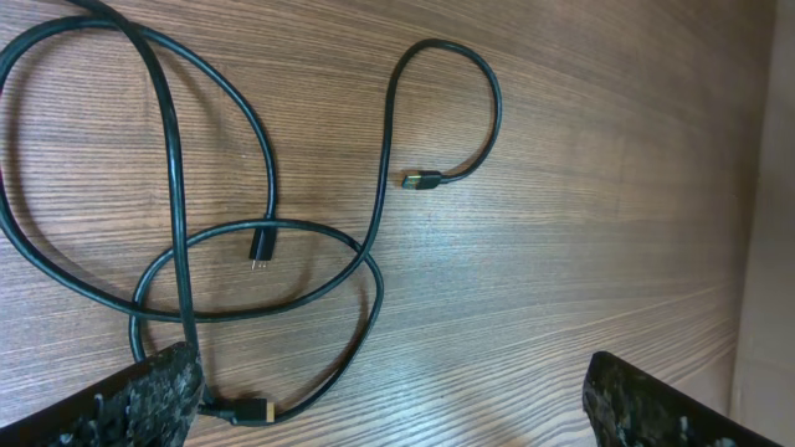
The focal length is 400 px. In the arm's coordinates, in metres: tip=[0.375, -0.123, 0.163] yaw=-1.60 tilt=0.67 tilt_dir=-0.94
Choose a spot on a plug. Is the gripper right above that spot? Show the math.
Plug: at (426, 179)
Where the gripper would land: (239, 261)
Offset right in the image ≈ 0.134 m
Offset up in the image ≈ 0.054 m
Image right, in the arm's axes = (cos(yaw), sin(yaw)) = (cos(-1.60), sin(-1.60)) = (-0.029, -1.000)
Image up, in the arm's axes = (-sin(yaw), cos(yaw)) = (1.000, -0.029)
Move = offset right × image right + offset up × image up = 0.134 × (-0.029, -1.000) + 0.054 × (1.000, -0.029) = (0.050, -0.136) m
New position = tip + move = (0.375, -0.123) + (0.050, -0.136) = (0.425, -0.259) m
Distance to move = √(0.050² + (-0.136)²) = 0.145 m
Lined up (within 0.02 m)? 0.145 ≥ 0.02, so no
